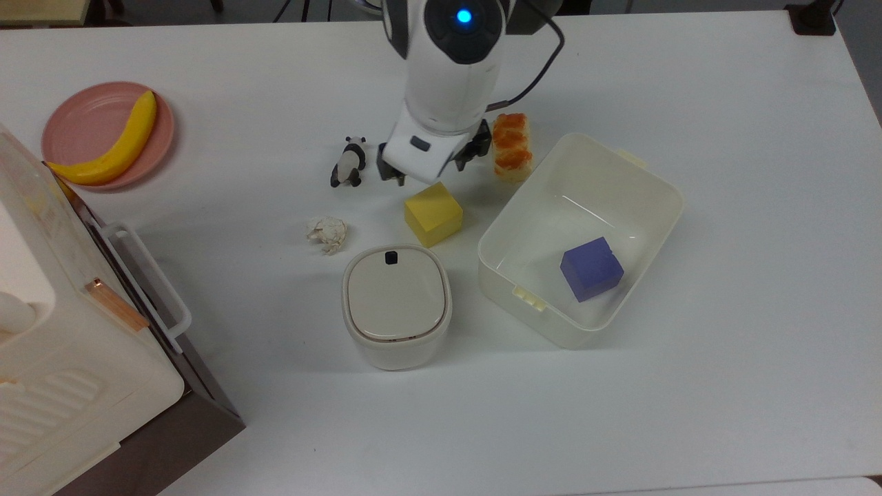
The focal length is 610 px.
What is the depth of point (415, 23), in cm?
54.7
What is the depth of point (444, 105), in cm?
58.1
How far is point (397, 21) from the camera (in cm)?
57.6
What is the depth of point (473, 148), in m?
0.815
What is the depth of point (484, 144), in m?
0.783
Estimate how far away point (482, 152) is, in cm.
81.1
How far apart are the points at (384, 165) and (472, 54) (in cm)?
26.3
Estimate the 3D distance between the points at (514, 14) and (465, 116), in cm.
10.8
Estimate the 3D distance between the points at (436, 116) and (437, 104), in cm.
3.1
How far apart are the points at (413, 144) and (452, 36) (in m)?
0.150
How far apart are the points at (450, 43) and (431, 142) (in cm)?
14.1
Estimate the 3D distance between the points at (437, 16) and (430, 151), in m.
0.158
